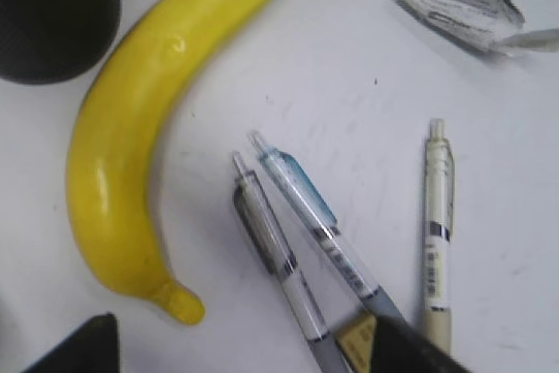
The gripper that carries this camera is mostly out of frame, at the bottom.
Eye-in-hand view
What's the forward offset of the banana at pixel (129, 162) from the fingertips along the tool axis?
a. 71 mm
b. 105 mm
b.
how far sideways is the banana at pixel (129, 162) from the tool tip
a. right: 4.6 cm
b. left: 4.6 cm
b.
